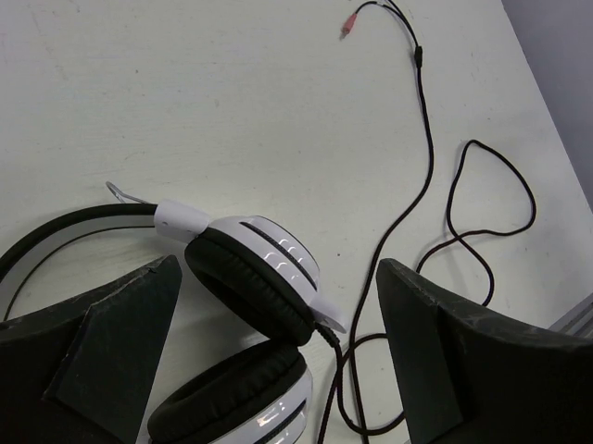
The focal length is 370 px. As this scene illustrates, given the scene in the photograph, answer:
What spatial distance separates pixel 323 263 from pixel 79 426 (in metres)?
0.27

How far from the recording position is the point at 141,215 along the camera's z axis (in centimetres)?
23.5

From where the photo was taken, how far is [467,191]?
1.529 ft

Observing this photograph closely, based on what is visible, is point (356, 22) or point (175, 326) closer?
point (175, 326)

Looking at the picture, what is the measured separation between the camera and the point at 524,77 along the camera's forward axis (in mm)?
617

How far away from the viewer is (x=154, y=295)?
124 mm

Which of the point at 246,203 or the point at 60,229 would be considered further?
the point at 246,203

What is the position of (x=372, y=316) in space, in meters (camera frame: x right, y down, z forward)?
(0.080, 0.088, 0.351)

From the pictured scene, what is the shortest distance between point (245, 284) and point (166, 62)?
220 millimetres

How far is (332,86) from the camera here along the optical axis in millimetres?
399

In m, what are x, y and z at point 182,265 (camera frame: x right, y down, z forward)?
(-0.083, 0.031, 0.280)

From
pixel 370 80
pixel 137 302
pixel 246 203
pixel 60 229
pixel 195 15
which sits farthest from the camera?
pixel 370 80

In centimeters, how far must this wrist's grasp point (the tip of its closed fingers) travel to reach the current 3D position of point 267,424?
9.0

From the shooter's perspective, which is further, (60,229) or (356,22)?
(356,22)

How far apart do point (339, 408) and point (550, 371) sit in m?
0.29

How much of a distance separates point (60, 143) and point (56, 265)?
3.47 inches

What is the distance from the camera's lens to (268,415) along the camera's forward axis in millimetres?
183

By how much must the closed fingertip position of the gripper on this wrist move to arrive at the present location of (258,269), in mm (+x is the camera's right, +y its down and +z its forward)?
(-12, 9, 63)

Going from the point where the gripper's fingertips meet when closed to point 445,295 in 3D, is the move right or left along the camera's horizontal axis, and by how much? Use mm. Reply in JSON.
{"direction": "right", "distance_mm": 48}

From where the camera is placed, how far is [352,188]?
378mm

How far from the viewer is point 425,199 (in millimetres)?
425

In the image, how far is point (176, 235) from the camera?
23.7 cm

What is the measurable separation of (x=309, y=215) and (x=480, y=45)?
0.46 m

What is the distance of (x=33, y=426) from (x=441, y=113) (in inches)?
20.34

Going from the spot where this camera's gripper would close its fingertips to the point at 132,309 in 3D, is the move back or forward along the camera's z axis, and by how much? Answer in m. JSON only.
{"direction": "back", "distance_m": 0.041}

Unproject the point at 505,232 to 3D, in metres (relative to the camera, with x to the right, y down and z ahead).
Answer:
(0.288, 0.010, 0.482)

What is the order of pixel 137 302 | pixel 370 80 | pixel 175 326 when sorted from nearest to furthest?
pixel 137 302, pixel 175 326, pixel 370 80
